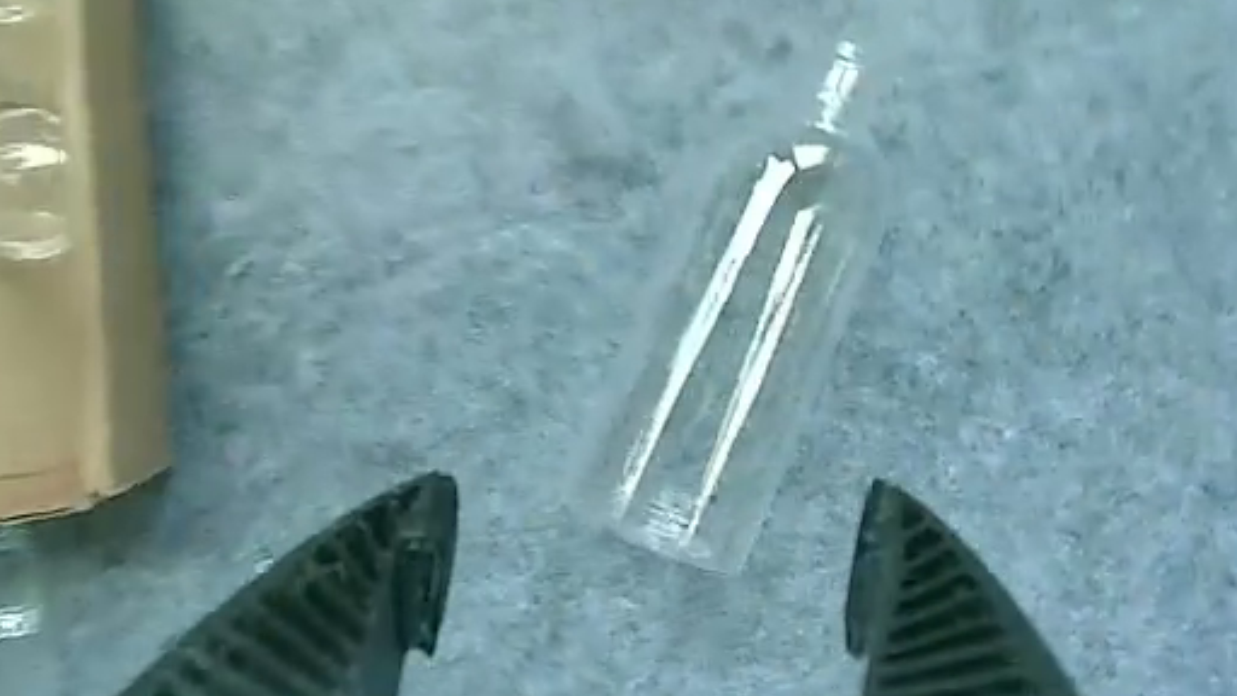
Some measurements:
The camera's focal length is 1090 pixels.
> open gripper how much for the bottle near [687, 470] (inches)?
1.6 in
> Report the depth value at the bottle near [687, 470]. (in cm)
24.9 cm
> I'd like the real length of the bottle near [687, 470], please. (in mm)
124 mm
